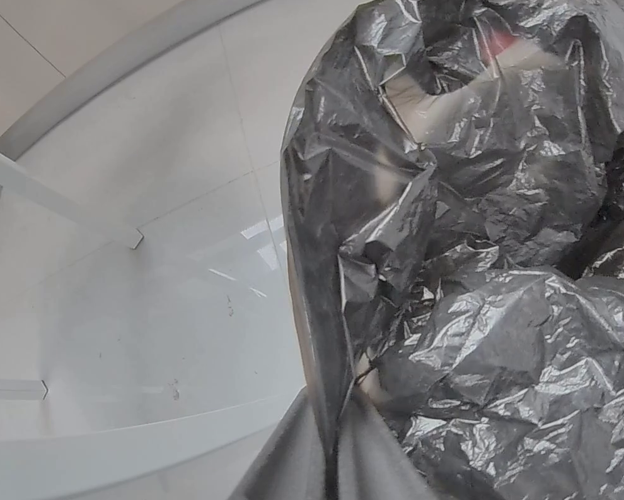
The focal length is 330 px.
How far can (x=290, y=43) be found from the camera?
544 mm

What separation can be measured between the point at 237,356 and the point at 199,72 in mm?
548

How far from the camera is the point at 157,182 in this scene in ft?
1.713

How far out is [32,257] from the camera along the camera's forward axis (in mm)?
574

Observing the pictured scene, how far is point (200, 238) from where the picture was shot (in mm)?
460

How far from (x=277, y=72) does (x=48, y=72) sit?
0.532 metres

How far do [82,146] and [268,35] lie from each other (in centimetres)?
48.7

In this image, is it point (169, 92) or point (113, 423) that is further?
point (169, 92)

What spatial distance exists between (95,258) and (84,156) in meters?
0.278

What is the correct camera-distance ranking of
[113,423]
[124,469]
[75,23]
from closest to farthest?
[124,469]
[113,423]
[75,23]

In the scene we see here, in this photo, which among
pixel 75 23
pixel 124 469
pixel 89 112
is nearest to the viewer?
pixel 124 469

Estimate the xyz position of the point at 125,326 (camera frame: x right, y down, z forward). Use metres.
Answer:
(-0.282, 0.118, 0.454)

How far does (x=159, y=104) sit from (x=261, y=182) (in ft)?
1.124

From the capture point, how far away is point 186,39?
0.653 m

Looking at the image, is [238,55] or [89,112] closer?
[238,55]

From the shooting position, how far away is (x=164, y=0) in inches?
20.00

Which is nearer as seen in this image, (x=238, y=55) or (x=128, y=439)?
(x=128, y=439)

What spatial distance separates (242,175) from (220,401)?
1.023ft

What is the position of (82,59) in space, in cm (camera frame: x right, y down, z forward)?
(-50.6, -39.9, 55.0)

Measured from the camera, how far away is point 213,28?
0.641m

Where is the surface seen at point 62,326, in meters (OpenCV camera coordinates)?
(-0.440, 0.142, 0.492)

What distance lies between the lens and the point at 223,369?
392 millimetres

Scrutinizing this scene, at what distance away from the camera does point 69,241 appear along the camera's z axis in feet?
1.803
